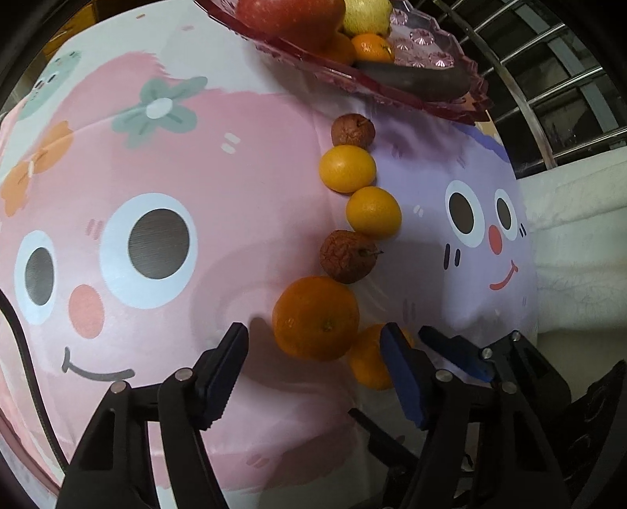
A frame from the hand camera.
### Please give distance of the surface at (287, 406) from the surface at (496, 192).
Roughly 12.3 inches.

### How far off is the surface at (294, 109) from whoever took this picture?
Roughly 6.2 inches.

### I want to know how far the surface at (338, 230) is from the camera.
Roughly 6.1 inches.

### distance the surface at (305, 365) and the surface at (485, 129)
Roughly 14.8 inches.

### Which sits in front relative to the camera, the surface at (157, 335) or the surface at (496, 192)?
The surface at (157, 335).

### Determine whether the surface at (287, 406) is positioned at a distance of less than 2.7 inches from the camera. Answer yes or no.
No.

